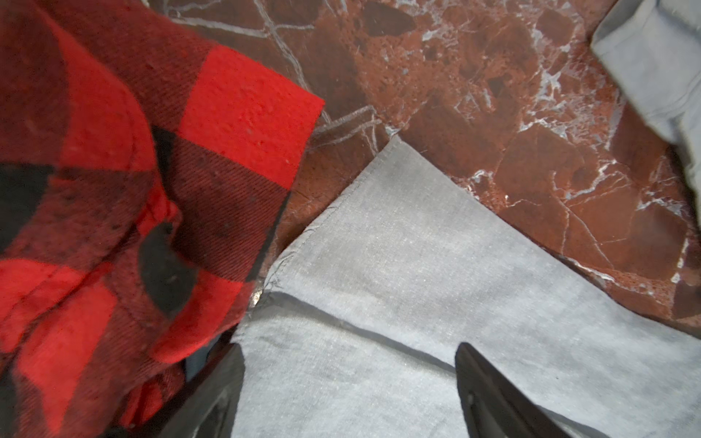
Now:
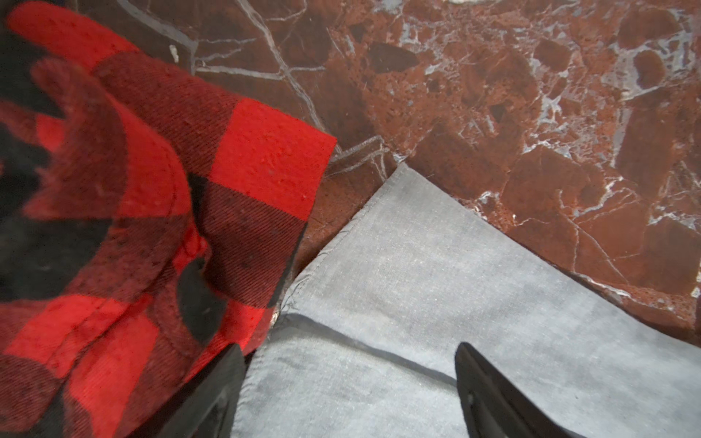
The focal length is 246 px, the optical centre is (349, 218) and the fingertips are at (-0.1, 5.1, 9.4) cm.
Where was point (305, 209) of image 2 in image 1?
[288, 176]
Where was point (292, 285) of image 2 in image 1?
[276, 263]
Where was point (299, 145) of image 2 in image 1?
[282, 104]
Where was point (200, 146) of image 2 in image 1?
[167, 95]
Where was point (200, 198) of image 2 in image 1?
[169, 156]
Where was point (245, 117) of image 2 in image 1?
[220, 66]
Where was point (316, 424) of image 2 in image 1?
[299, 403]
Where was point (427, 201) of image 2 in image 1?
[420, 177]
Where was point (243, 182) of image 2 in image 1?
[217, 141]
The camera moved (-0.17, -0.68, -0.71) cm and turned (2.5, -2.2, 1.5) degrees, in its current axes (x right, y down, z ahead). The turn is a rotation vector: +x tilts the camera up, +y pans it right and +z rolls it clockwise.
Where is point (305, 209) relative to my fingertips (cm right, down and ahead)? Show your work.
Same point in image 1: (288, 176)
Lens distortion: small, but non-square pixels can throw off triangulation
Depth by eye ≈ 10.3 cm
Right of the camera = (x - centre x) · depth / focal length = (305 - 349) · 10.3 / 246 = -1.8 cm
Down from the camera = (y - centre y) · depth / focal length = (209 - 218) · 10.3 / 246 = -0.4 cm
From the fingertips = (right, down, depth) - fingertips = (-1.8, -0.4, 10.3) - (-0.1, 5.1, 9.4) = (-1.7, -5.5, 0.9) cm
Between the fingers? no
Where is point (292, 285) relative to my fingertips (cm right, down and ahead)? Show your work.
Same point in image 1: (276, 263)
Lens distortion: small, but non-square pixels can throw off triangulation
Depth by eye ≈ 15.1 cm
Right of the camera ≈ -3.5 cm
Down from the camera ≈ 3.9 cm
From the fingertips = (right, down, depth) - fingertips = (-3.5, 3.9, 15.1) - (-0.1, 5.1, 9.4) = (-3.4, -1.2, 5.7) cm
Between the fingers? no
